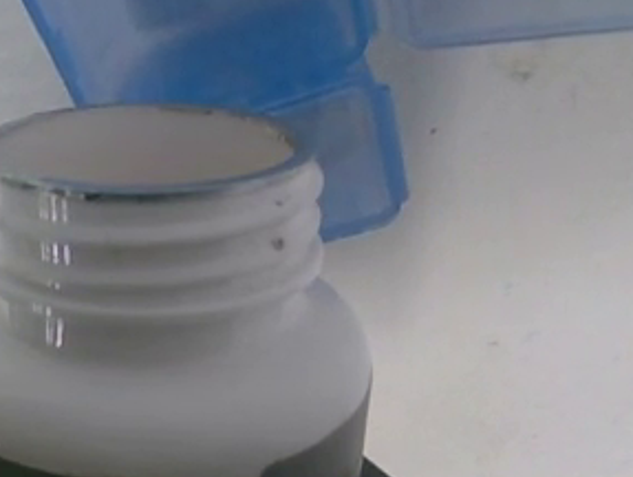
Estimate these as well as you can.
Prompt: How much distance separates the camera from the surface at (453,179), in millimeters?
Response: 159 millimeters

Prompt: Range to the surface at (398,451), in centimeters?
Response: 21.8 centimeters

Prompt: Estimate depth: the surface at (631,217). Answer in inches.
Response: 6.8 inches

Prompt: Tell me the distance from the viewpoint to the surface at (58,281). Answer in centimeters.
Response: 7.9 centimeters

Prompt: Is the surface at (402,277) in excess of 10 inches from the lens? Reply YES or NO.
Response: NO

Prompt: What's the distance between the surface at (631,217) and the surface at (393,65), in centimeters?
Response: 6.1 centimeters

